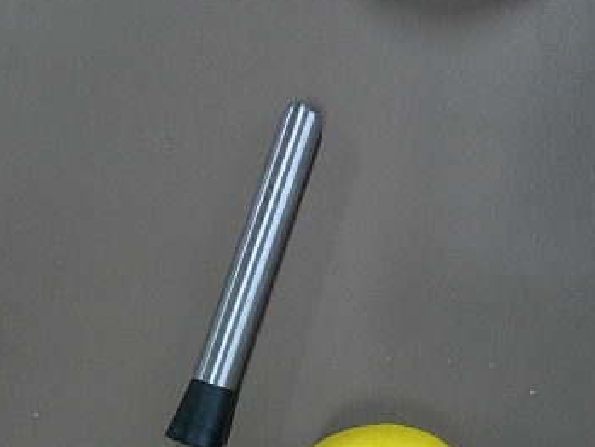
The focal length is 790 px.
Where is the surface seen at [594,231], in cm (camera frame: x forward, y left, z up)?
(41.5, -15.7, -0.4)

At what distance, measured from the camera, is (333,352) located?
1.438ft

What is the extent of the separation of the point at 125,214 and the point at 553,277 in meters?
0.262

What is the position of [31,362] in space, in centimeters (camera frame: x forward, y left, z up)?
(49.3, 16.7, -8.7)

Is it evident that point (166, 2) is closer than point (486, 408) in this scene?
No

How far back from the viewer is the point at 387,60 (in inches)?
18.84

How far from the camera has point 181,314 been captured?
18.58 inches

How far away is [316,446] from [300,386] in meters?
0.056

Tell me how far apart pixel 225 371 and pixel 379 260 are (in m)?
0.106

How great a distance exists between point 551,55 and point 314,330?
0.671ft

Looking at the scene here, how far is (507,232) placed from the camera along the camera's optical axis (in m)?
0.429

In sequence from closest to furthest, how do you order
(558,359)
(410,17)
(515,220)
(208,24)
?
(558,359) < (515,220) < (410,17) < (208,24)

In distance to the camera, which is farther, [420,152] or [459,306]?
[420,152]

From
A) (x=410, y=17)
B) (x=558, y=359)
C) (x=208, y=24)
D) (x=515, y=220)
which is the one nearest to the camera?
(x=558, y=359)

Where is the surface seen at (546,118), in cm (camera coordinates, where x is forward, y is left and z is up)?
(44.0, -13.8, 5.8)

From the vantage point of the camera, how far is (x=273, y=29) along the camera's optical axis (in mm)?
508

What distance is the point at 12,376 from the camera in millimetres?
494

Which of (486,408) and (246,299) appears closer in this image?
(486,408)

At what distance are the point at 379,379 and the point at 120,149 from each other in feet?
0.743

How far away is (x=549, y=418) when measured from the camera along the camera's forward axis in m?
0.395

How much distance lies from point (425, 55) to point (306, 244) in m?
0.132

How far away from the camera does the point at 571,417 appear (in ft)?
1.288

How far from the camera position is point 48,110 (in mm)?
543
